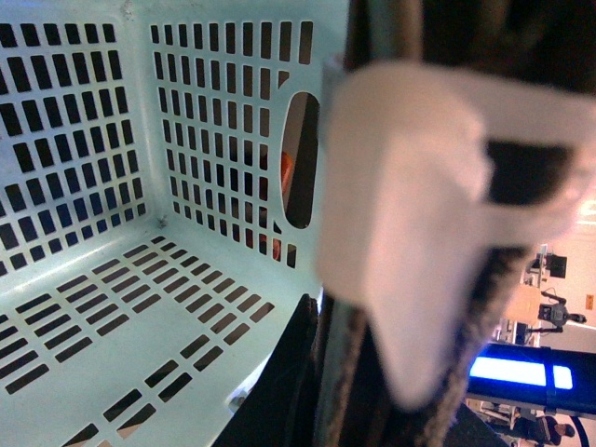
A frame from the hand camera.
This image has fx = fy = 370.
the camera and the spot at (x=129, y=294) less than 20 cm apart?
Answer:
No.
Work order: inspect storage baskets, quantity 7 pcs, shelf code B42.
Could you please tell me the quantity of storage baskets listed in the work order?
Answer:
The work order lists a quantity of 7 pcs.
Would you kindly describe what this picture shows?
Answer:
A close-up view shows the inside of a pale plastic container with rows of slots, partly blocked by a blurry dark and white object, with a glowing blue-white light and other equipment at the right.
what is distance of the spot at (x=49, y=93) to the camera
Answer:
About 26.6 cm.
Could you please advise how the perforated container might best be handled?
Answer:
Grip it by the oval opening in its side or by its rim, and keep it level.
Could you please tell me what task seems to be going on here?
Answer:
Possibly reaching into a container
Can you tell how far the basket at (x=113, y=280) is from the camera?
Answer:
About 32.0 cm.
